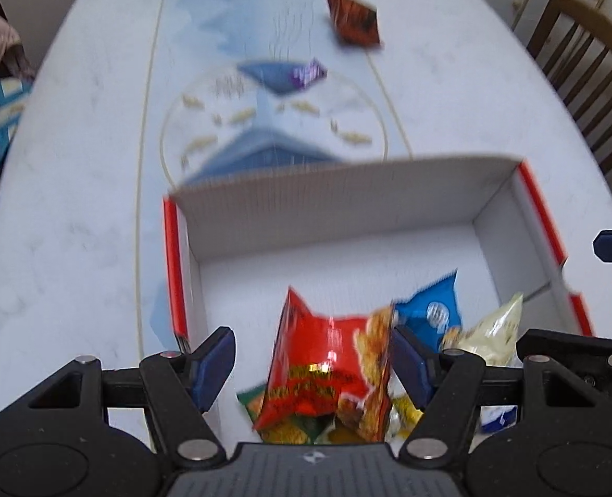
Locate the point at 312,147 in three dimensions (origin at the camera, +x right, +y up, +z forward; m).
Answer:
(0.006, 0.107, 0.405)

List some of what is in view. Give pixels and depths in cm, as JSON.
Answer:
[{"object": "wooden chair", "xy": [603, 76], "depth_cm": 77.4}, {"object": "blue-purple packet", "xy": [312, 74], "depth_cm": 44.4}, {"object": "pale cream bag", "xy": [495, 332], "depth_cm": 26.0}, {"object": "dark red-orange packet", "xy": [353, 19], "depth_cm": 43.7}, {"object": "blue packet", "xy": [431, 311], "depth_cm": 29.4}, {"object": "red snack bag", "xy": [328, 363], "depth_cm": 23.5}]

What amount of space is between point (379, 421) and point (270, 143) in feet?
0.96

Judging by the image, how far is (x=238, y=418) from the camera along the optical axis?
0.29 m

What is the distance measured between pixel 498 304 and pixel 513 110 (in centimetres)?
29.5

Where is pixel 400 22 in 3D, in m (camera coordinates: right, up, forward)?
(0.149, 0.358, 0.531)

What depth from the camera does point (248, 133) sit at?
40.7cm

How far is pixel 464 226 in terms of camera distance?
376 mm

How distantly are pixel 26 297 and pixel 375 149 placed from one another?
1.296 feet

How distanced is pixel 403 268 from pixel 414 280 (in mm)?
16

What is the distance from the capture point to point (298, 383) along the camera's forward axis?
0.772 ft

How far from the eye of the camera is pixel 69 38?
1.552 feet

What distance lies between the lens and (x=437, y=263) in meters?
0.36

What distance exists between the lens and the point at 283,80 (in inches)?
17.59

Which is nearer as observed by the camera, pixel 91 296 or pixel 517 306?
pixel 517 306

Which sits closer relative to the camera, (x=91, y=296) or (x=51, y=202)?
(x=91, y=296)

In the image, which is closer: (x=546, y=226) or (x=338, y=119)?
(x=546, y=226)

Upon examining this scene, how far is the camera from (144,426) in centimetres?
27.4
